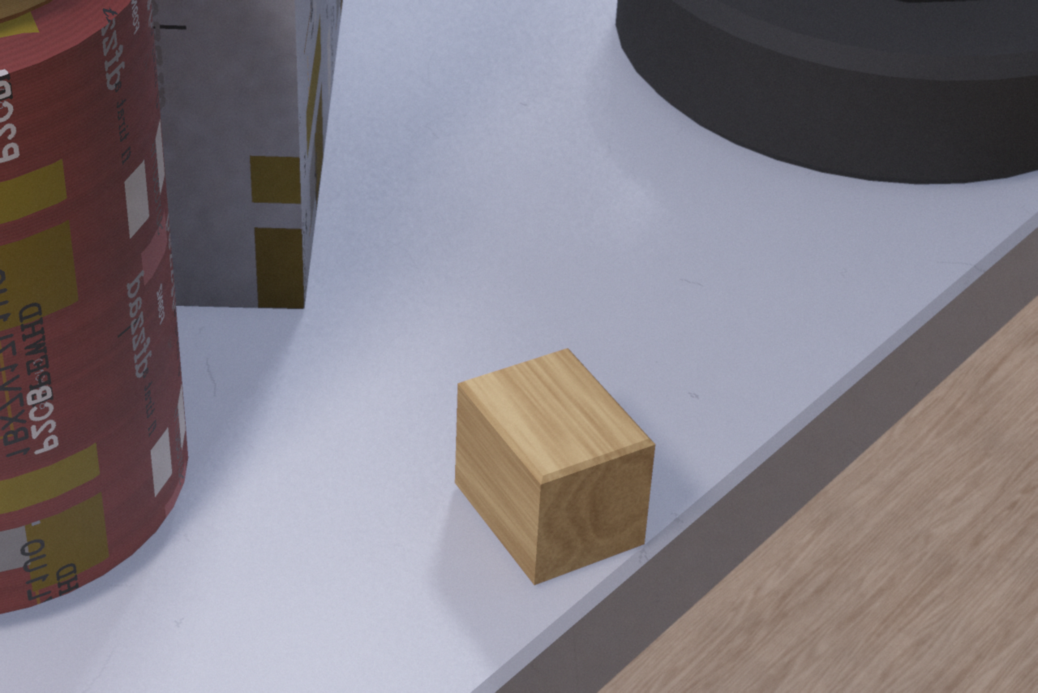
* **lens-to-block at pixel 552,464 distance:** 35 centimetres
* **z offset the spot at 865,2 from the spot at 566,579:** 11 centimetres
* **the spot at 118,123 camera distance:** 31 centimetres
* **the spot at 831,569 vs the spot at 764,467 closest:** the spot at 764,467
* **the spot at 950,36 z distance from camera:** 46 centimetres
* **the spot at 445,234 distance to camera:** 45 centimetres
